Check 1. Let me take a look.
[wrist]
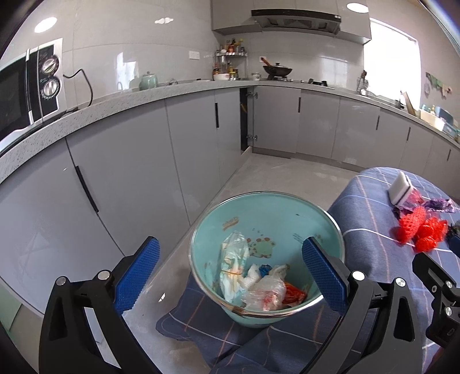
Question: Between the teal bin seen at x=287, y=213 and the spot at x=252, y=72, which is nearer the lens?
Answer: teal bin seen at x=287, y=213

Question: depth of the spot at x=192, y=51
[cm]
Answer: 132

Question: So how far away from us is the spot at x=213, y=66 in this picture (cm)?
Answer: 172

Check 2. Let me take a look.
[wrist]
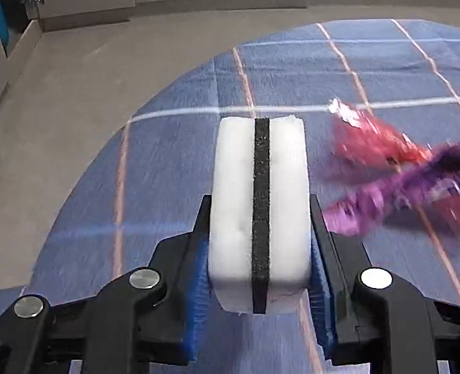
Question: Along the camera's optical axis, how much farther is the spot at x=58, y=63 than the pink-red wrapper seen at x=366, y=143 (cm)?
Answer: 116

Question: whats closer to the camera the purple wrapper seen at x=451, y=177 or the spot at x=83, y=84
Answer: purple wrapper seen at x=451, y=177

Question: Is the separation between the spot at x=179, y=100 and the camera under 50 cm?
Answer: yes

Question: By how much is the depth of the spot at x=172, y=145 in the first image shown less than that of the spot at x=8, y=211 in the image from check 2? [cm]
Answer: 26

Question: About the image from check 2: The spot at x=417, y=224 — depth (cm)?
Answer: 22

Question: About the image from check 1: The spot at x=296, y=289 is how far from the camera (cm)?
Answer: 28

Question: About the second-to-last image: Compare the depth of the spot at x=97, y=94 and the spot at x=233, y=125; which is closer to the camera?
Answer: spot at x=97, y=94

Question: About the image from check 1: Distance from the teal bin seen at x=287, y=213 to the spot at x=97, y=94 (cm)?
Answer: 113

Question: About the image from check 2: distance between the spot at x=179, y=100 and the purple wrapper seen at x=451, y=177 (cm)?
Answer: 19

